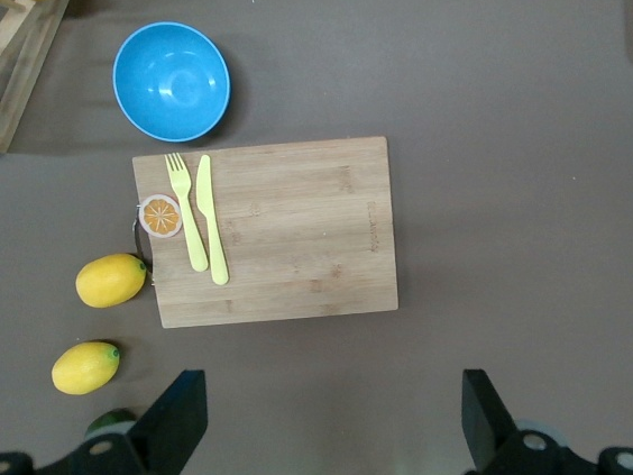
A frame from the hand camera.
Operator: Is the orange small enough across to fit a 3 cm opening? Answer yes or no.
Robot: No.
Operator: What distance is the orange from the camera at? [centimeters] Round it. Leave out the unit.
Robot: 57
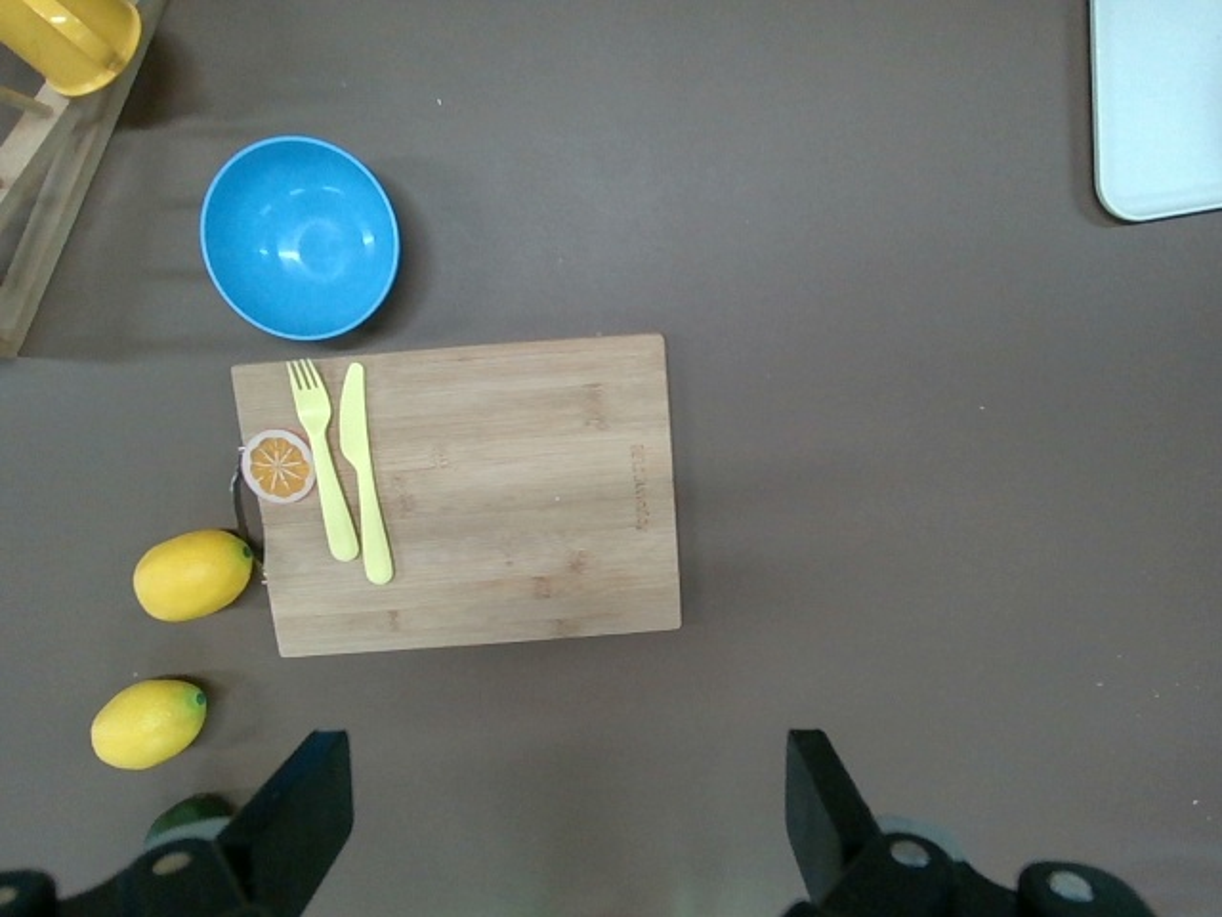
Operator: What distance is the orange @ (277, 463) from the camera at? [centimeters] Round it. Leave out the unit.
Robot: 56
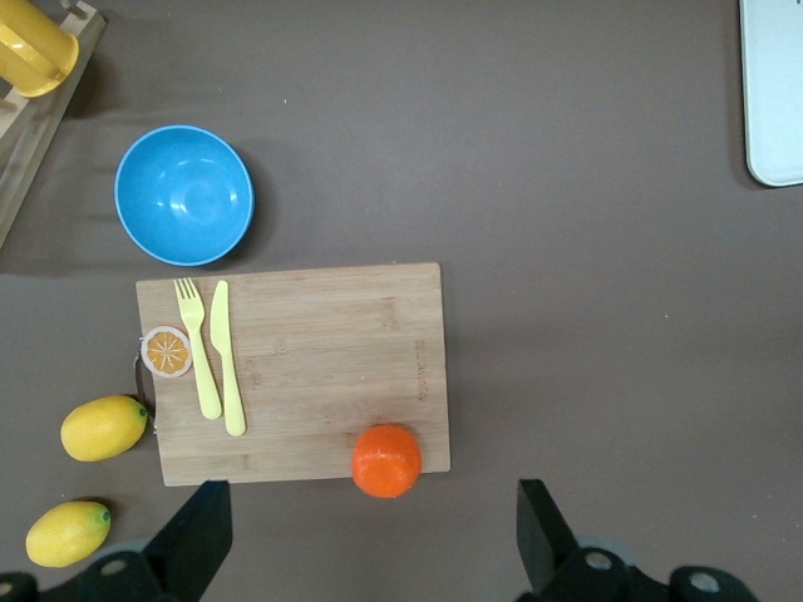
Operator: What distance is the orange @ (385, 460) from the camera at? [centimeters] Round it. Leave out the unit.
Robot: 49
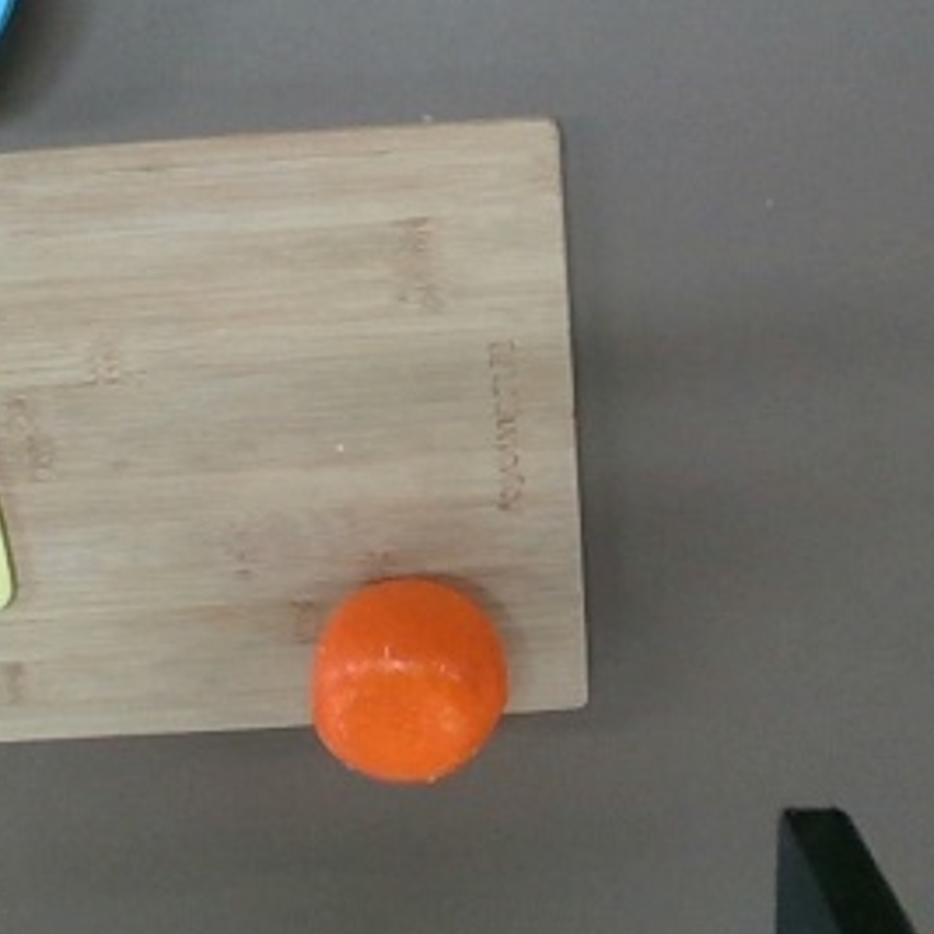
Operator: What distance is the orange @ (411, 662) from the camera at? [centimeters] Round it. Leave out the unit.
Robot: 49
